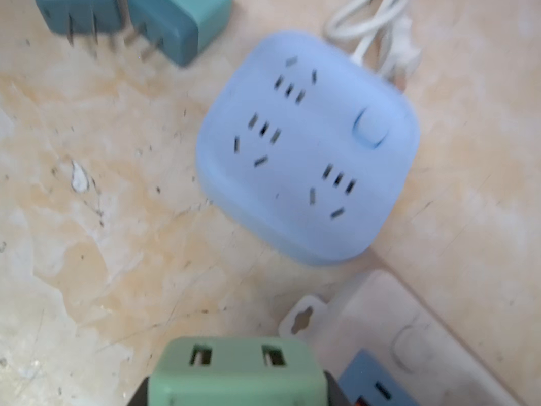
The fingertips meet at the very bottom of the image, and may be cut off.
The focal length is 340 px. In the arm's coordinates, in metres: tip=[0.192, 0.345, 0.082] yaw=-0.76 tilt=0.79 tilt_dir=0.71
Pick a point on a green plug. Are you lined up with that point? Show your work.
Green plug: at (233, 382)
Going straight down, the gripper lands at: (227, 399)
Gap right in the image: about -0.001 m
Gap up in the image: about 0.007 m
Image right, in the arm's axes = (cos(yaw), sin(yaw)) = (cos(-0.76), sin(-0.76)) = (0.725, -0.689)
Image up, in the arm's axes = (-sin(yaw), cos(yaw)) = (0.689, 0.725)
Move = gap right * image right + gap up * image up = -0.001 * (0.725, -0.689) + 0.007 * (0.689, 0.725) = (0.004, 0.006) m
Target = tip + move = (0.192, 0.345) + (0.004, 0.006) = (0.196, 0.351) m
Length of the move = sqrt(0.004^2 + 0.006^2) = 0.007 m
Lined up (within 0.02 m)? 0.007 < 0.02, so yes
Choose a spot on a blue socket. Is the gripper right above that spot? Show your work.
Blue socket: at (307, 145)
Going straight down, the gripper lands at: (227, 399)
Gap right in the image: about 0.043 m
Gap up in the image: about 0.096 m
Image right, in the arm's axes = (cos(yaw), sin(yaw)) = (cos(-0.76), sin(-0.76)) = (0.725, -0.689)
Image up, in the arm's axes = (-sin(yaw), cos(yaw)) = (0.689, 0.725)
Move = gap right * image right + gap up * image up = 0.043 * (0.725, -0.689) + 0.096 * (0.689, 0.725) = (0.097, 0.040) m
Target = tip + move = (0.192, 0.345) + (0.097, 0.040) = (0.289, 0.385) m
Length of the move = sqrt(0.097^2 + 0.040^2) = 0.105 m
Lined up (within 0.02 m)? 0.105 >= 0.02, so no
